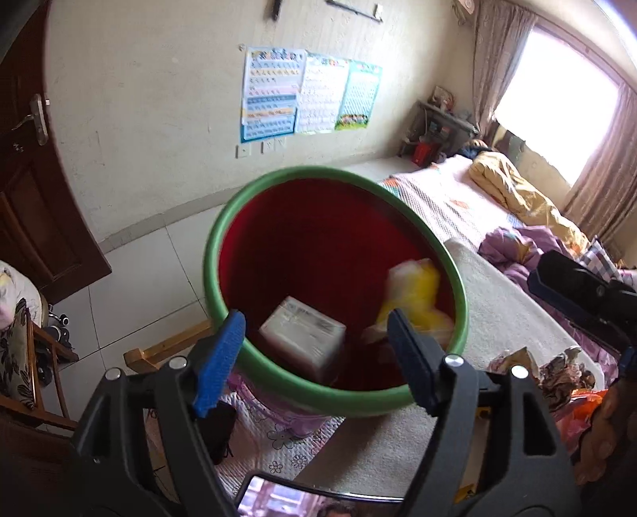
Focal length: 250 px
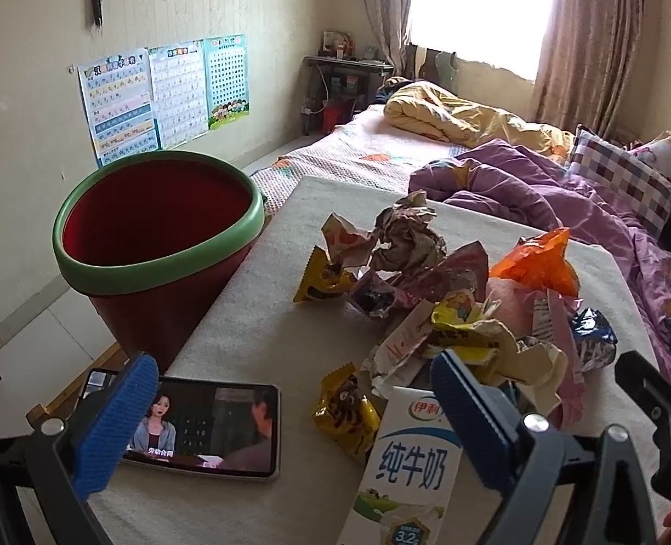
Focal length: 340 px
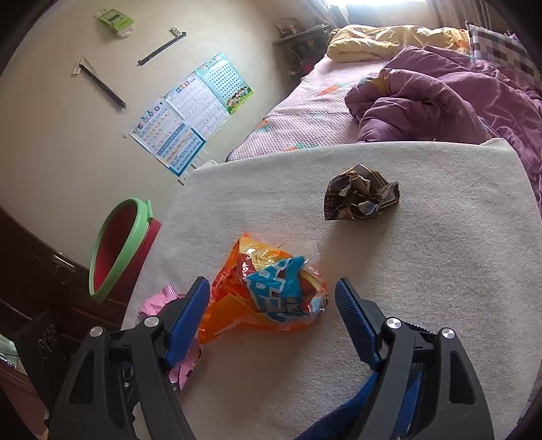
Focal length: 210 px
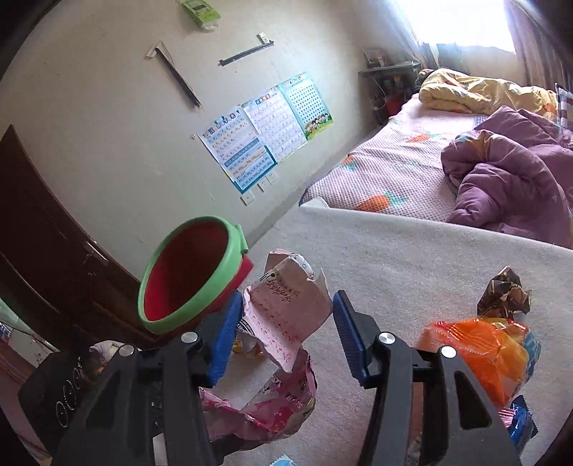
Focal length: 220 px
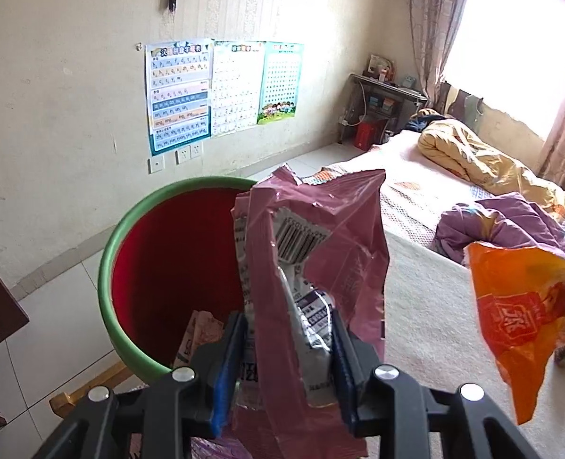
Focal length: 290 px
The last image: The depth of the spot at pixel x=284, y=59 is 1679 mm.
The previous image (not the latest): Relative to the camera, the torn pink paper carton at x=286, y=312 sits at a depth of 120 mm.
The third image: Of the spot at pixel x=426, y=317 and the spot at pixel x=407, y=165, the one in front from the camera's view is the spot at pixel x=426, y=317.
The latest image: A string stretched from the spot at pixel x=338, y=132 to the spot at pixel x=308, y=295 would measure 2812 mm.
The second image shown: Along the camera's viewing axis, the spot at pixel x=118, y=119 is 1187 mm out.
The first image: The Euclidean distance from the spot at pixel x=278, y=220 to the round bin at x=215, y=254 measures 108 mm.
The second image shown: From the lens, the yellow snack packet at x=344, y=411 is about 216 mm away.
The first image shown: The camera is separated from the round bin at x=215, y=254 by 162 mm.
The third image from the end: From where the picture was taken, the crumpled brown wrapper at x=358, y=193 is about 145 mm away.
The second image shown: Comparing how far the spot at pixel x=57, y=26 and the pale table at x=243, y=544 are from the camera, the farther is the spot at pixel x=57, y=26.
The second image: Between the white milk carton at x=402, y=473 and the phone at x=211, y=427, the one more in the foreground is the white milk carton.
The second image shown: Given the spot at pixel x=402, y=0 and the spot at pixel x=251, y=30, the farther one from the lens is the spot at pixel x=402, y=0.
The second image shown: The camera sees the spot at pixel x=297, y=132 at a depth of 2730 mm.
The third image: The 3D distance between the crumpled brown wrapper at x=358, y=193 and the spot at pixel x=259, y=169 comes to 167 mm.
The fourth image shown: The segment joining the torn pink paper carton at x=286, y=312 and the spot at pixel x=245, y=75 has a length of 1742 mm.
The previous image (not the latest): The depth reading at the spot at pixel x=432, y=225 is 235 mm.
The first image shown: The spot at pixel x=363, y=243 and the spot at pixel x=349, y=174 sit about 85 mm from each other.
